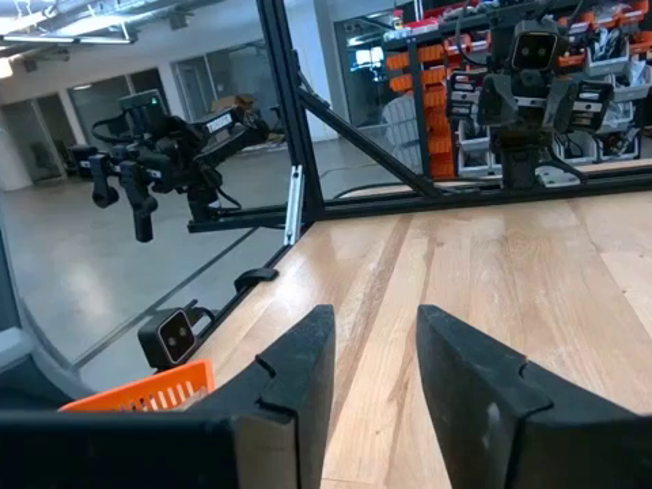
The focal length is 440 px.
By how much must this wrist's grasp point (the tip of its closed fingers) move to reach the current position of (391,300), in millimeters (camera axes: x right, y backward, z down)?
(60, -371, 42)

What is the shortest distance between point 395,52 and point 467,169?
913 mm

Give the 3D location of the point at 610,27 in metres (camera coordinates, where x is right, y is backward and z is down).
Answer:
(1.203, -1.838, -0.915)

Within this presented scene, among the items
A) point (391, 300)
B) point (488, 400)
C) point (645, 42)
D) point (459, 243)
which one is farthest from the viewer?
point (645, 42)

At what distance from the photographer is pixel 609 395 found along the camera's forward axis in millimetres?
295

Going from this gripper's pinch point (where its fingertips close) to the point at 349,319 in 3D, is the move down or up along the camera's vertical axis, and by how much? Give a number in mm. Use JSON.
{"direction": "down", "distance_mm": 59}

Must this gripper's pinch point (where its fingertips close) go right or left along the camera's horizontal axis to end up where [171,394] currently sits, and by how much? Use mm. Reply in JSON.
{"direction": "left", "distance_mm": 128}

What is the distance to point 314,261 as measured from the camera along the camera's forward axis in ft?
2.062

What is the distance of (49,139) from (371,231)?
5.303 metres

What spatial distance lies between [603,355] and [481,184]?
45.8 cm

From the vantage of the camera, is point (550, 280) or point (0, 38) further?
point (0, 38)

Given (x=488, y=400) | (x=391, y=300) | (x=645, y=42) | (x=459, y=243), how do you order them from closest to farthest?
(x=488, y=400), (x=391, y=300), (x=459, y=243), (x=645, y=42)

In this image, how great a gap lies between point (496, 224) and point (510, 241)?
0.063 metres

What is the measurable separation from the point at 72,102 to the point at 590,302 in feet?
18.225

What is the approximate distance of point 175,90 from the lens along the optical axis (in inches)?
190.86

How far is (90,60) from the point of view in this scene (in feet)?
15.482

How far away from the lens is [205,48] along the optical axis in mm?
4725

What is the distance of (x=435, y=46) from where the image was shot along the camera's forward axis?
2.513m

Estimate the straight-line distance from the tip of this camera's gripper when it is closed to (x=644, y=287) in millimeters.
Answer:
415

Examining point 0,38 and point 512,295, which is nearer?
point 512,295

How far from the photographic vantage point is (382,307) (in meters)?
0.468

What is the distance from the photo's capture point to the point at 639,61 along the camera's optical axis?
1.835 m

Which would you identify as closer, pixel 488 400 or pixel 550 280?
pixel 488 400

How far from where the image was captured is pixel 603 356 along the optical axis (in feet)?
1.092

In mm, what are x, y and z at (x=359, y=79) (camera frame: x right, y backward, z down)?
(336, -4433, -1654)

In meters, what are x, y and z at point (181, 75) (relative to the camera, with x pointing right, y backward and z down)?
(-1.568, -4.807, -1.832)

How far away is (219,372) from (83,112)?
5.342 metres
